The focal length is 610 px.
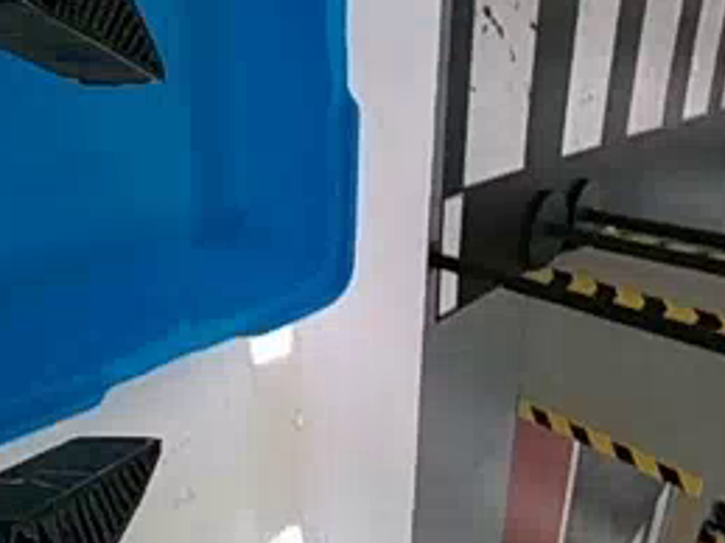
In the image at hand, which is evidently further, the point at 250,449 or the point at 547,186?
the point at 547,186

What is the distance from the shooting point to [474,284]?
85.96 inches

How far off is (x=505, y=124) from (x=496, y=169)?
6.19 inches

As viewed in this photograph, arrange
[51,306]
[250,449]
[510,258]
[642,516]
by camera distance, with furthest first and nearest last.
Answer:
[642,516], [510,258], [250,449], [51,306]

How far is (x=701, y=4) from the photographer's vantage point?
10.980 ft

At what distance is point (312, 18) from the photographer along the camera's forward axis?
0.322 meters

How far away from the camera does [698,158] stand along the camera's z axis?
4111 mm

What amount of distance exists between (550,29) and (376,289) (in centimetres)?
197.2

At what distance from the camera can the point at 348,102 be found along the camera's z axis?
33.5 centimetres

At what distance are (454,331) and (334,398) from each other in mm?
1701

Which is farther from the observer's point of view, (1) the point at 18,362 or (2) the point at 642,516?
(2) the point at 642,516

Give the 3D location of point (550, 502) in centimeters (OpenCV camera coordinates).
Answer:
(107.4, 132.3, 344.5)

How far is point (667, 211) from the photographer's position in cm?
385.6

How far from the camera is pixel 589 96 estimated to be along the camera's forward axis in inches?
99.55

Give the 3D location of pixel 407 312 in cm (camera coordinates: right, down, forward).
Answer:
(4.2, 3.7, 55.9)

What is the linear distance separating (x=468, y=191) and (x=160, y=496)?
1.738 metres

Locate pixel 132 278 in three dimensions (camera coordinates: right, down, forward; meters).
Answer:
(-0.124, 0.004, 0.331)

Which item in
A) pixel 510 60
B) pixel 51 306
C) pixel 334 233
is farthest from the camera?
pixel 510 60

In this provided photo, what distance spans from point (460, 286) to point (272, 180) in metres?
1.793

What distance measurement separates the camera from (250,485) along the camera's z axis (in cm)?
46.1

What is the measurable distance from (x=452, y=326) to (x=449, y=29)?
99.1 centimetres

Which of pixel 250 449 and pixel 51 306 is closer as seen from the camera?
pixel 51 306

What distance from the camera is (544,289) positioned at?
1.660m
